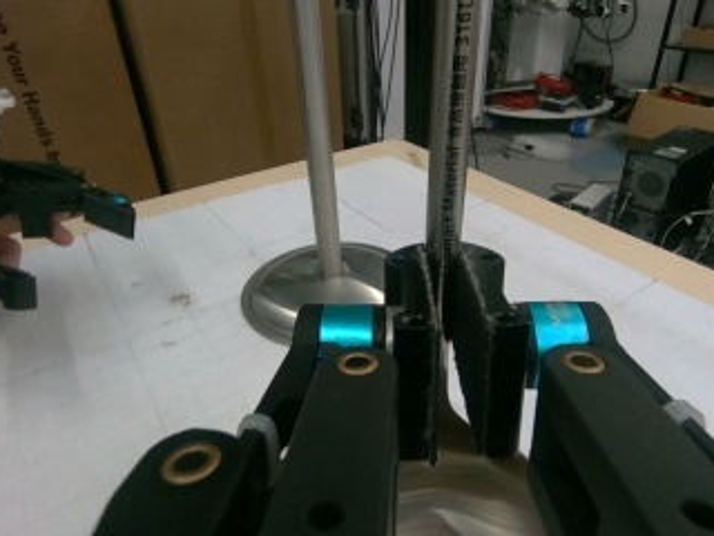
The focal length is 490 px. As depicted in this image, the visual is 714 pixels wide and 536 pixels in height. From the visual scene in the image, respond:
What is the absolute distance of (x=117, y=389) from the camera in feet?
1.072

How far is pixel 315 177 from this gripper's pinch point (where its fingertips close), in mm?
261

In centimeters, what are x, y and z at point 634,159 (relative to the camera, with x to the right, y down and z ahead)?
(89.0, -34.7, 148.9)

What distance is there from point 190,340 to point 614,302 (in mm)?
323

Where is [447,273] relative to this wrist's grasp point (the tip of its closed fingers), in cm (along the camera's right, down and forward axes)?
(0.3, -0.5, -0.9)

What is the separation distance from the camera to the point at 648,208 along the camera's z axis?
1510 mm

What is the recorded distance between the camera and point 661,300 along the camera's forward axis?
364mm

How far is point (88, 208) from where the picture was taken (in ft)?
1.180

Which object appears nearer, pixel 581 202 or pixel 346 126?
pixel 581 202

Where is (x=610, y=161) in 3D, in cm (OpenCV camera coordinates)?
(129.9, -54.4, 239.5)

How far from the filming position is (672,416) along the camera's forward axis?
5.9cm

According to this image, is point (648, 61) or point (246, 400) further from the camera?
point (648, 61)

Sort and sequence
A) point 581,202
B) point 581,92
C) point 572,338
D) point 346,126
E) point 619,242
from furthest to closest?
1. point 581,92
2. point 346,126
3. point 581,202
4. point 619,242
5. point 572,338

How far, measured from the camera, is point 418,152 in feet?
2.390

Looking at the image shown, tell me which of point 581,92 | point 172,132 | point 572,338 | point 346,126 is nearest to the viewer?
point 572,338

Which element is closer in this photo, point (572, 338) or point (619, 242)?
point (572, 338)

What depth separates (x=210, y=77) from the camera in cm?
176.4

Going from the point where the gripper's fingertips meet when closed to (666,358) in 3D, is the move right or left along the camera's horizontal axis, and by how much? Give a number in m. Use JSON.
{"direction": "right", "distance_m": 0.190}

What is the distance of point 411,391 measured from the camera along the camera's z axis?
3.15 inches

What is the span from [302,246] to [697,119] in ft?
7.939

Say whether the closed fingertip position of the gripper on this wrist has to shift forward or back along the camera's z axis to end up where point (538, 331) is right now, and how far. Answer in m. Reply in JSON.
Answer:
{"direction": "back", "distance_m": 0.032}

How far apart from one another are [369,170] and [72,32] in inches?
57.55

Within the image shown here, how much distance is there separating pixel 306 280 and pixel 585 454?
0.358 m

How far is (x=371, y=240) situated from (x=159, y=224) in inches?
9.16

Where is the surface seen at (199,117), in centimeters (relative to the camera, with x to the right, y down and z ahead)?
(-56.9, -54.9, 180.5)

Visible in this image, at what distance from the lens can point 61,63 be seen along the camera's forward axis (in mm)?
1608

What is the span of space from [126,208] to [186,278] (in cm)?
9.5
